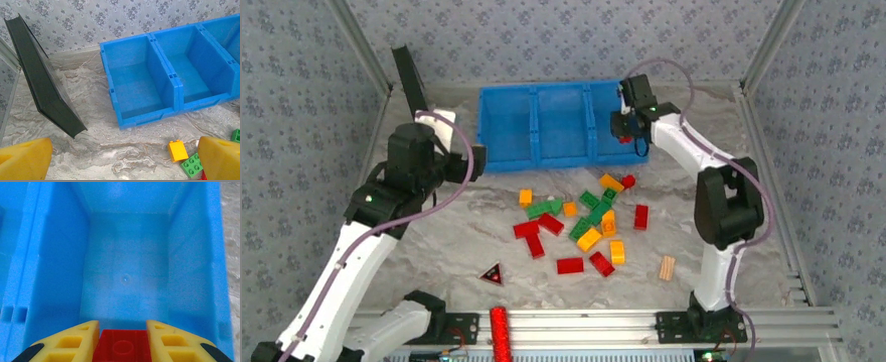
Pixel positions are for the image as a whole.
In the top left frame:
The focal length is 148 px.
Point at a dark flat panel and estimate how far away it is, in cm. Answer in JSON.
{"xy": [41, 82], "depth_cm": 28.5}
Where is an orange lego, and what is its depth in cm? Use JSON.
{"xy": [177, 150], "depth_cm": 33.3}
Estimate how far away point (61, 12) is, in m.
0.479
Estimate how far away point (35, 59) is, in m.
0.323
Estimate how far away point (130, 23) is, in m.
0.559
